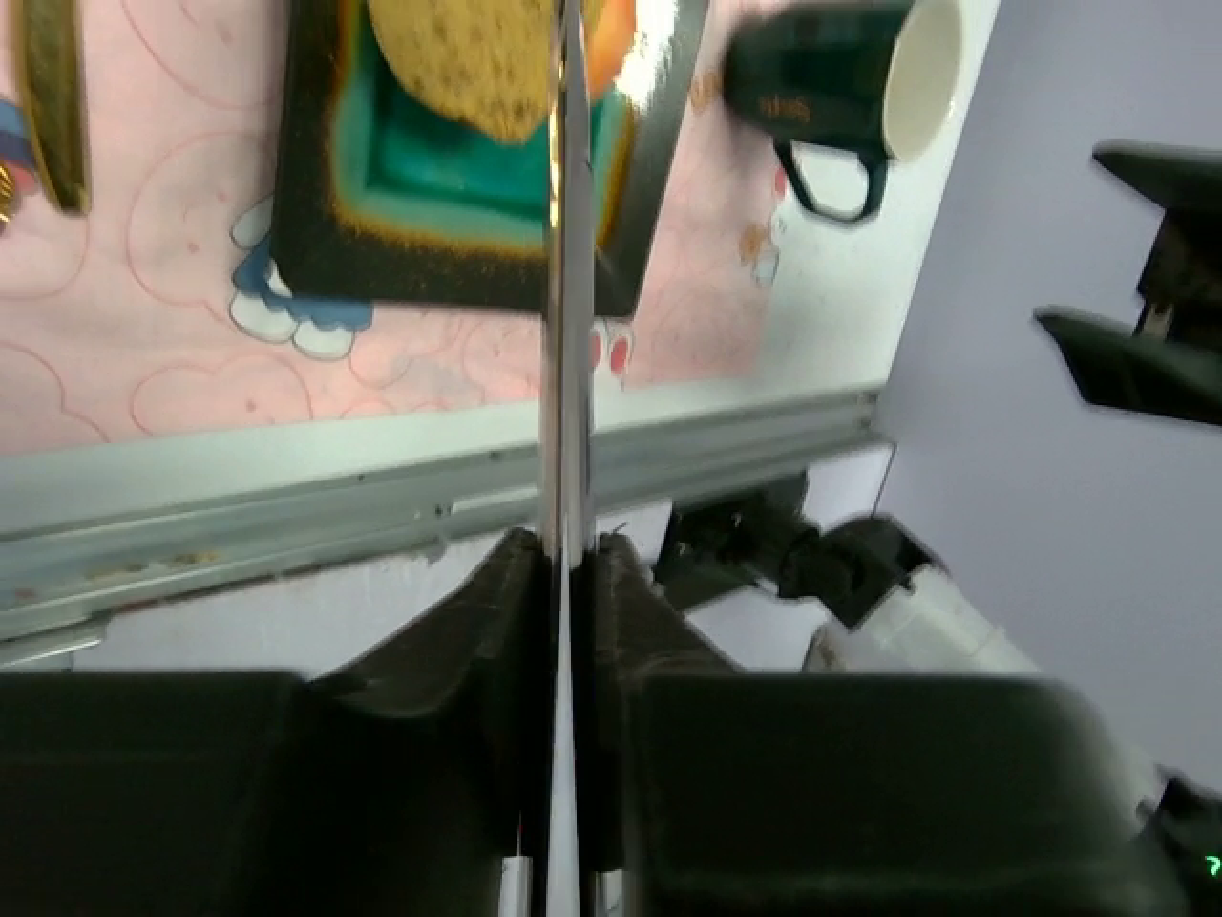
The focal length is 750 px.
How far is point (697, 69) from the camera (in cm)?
41.4
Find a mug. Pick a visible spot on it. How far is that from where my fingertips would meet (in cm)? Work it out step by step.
Where the fingertips would meet: pixel (569, 550), depth ≈ 14.9 cm
Mug: pixel (854, 77), depth ≈ 37.2 cm
Ahead = object depth − fingertip depth = 37.2 − 14.9 = 22.3 cm
Right of the fingertips ≈ 13.4 cm
Down from the fingertips ≈ -21.1 cm
Total distance = √(ahead² + right² + down²) = √(22.3² + 13.4² + (-21.1)²) = 33.5 cm
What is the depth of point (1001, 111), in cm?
71.0
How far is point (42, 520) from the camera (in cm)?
27.5
